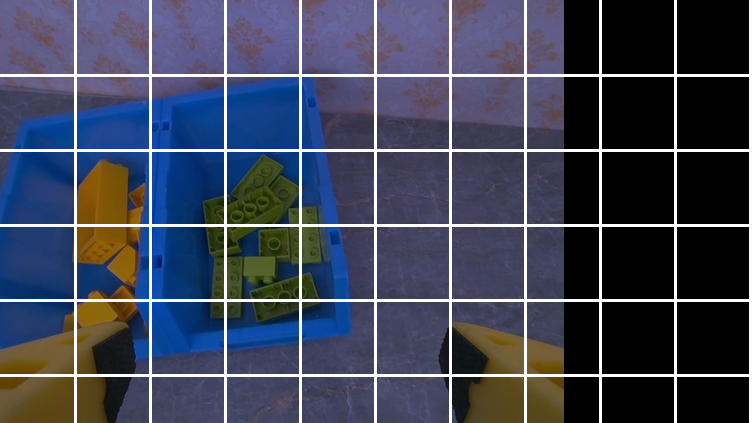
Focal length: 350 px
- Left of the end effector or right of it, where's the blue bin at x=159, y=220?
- Left
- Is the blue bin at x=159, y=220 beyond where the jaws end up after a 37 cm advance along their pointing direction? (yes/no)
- No
